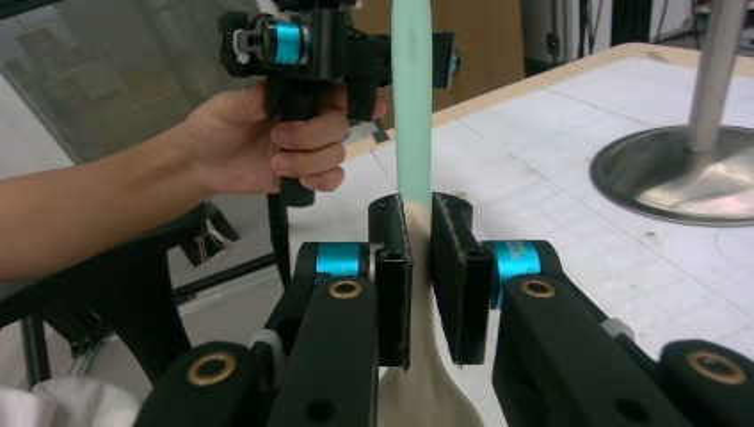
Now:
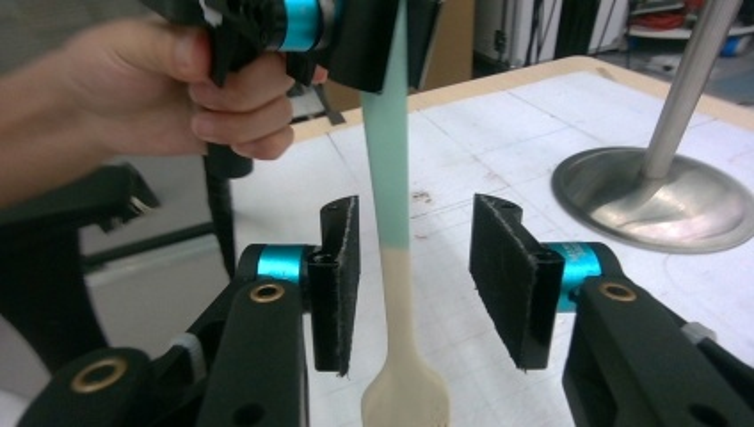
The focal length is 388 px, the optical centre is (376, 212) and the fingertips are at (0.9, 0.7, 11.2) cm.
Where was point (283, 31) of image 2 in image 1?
[274, 51]
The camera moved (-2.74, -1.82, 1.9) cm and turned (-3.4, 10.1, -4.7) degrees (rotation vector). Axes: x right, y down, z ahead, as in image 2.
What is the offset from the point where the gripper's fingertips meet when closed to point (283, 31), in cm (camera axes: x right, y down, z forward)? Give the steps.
Same point in image 1: (274, 51)
Lens distortion: small
With the camera's turn undone = (274, 51) rotated by (3.4, -10.1, 4.7) degrees = (209, 0)
Parallax in x = 209 - 283 = -74 px
Pixels from centre = 209 - 376 = -167 px
Depth = (focal length * move right - pixels from centre * move ahead) / parallax = (388 * (-2.74) - (-167) * 1.9) / (-74) = (-1063.12 - (-317.3)) / (-74) = -745.82 / (-74) = 10.1 cm
Right of the camera = (x - centre x) * depth / focal length = (283 - 376) * 10.1 / 388 = -2.4 cm
Down from the camera = (y - centre y) * depth / focal length = (31 - 212) * 10.1 / 388 = -4.7 cm
Offset = (right, down, depth) - fingertips = (-2.4, -4.7, 10.1) - (0.9, 0.7, 11.2) = (-3.3, -5.4, -1.1) cm
Between the fingers? no
